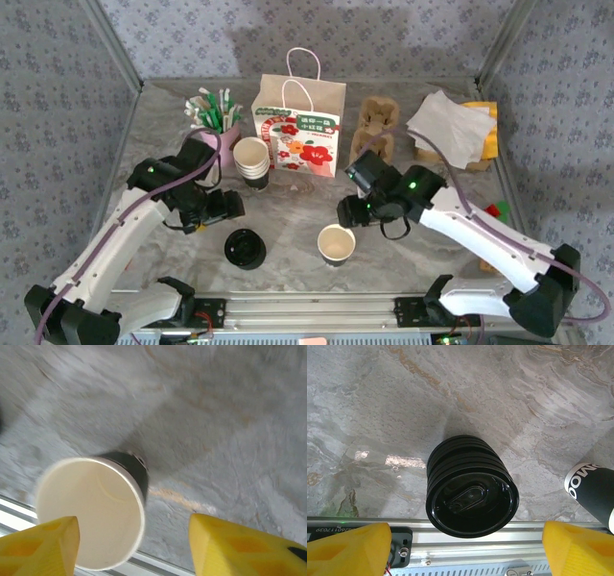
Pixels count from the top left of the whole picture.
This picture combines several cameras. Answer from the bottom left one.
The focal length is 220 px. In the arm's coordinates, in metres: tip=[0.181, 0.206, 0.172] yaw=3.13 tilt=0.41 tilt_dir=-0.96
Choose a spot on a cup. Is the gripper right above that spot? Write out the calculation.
Cup: pixel (92, 512)
Where the gripper would land: (167, 459)
Gap right in the image ≈ -0.070 m
Gap up in the image ≈ -0.046 m
Image right, in the arm's axes = (cos(yaw), sin(yaw)) = (cos(3.13), sin(3.13)) = (-1.000, 0.012)
Image up, in the arm's axes = (-sin(yaw), cos(yaw)) = (-0.012, -1.000)
Move = gap right × image right + gap up × image up = -0.070 × (-1.000, 0.012) + (-0.046) × (-0.012, -1.000) = (0.071, 0.045) m
Target = tip + move = (0.181, 0.206) + (0.071, 0.045) = (0.252, 0.251) m
Length of the move = √(0.071² + 0.045²) = 0.084 m
Lined up (within 0.02 m)? 0.084 ≥ 0.02, so no
